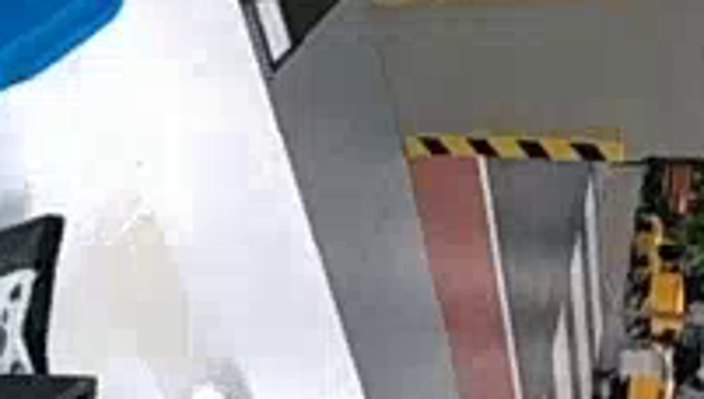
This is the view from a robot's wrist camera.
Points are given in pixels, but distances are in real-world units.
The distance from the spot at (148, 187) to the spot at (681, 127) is 7.6 feet.
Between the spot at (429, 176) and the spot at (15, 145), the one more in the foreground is the spot at (15, 145).
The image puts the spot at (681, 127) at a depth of 7.9 feet.
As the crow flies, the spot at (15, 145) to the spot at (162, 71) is 0.4 feet.
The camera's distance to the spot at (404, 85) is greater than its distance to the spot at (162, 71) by 7.3 feet.
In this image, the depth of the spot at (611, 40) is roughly 7.6 feet.
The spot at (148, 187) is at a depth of 1.5 feet.
